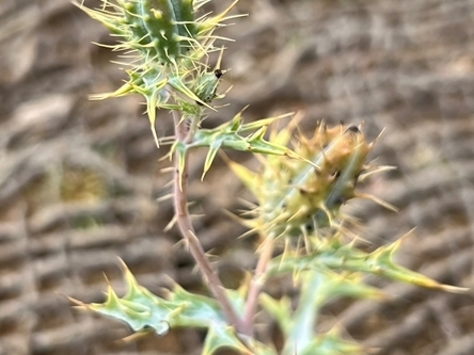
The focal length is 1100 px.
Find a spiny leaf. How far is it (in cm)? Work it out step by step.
Pixel: (354, 262)
Opposite edges: (278, 258), (465, 290)
Size in the image = √((465 - 278)² + (290 - 258)²) = 190 px
True size ≈ 5.1 cm
Distance = focal length × true size / size in the image = 1100 × 5.1 / 190 = 29.5 cm
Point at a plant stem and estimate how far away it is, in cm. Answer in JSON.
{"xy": [204, 259], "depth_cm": 28.3}
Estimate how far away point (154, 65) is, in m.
0.242
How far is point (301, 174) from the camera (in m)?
0.282
